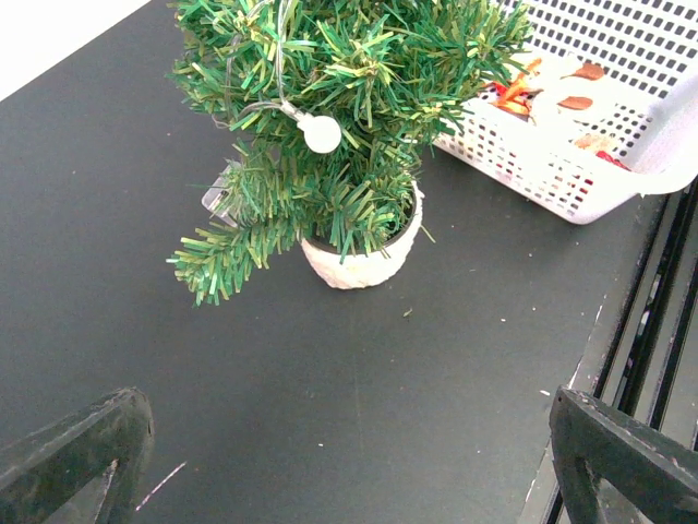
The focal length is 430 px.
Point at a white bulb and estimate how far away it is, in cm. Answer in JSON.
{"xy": [321, 130], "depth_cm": 17.8}
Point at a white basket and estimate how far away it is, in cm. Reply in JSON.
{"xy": [644, 40], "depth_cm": 43.2}
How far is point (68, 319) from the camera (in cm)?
36.7
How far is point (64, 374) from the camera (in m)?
0.342
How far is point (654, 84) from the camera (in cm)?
44.4
